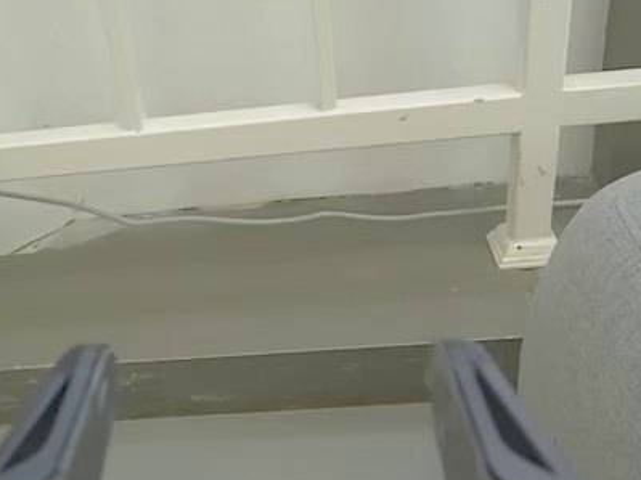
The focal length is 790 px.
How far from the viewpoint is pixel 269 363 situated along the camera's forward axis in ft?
2.46

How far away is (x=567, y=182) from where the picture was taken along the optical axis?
983 millimetres

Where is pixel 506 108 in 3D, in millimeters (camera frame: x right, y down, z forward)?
(174, -122, 773)

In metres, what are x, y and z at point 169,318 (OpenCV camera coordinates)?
(-0.157, 0.083, 0.812)

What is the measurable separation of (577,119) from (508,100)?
70mm

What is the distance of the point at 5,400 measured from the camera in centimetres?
77.0

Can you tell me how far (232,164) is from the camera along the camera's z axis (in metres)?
1.00

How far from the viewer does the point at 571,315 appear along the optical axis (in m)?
0.44

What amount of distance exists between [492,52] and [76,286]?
56.5 cm

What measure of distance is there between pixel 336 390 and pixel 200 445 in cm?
14.3

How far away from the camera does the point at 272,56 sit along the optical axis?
3.175 ft

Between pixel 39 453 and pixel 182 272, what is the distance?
821 mm

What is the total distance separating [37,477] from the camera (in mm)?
78

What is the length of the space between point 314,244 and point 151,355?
251mm

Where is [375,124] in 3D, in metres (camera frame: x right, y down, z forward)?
(0.051, -0.109, 0.776)

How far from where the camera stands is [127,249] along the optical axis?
95.0 cm

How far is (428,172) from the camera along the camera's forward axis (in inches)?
39.68

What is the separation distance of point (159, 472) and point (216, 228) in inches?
13.93
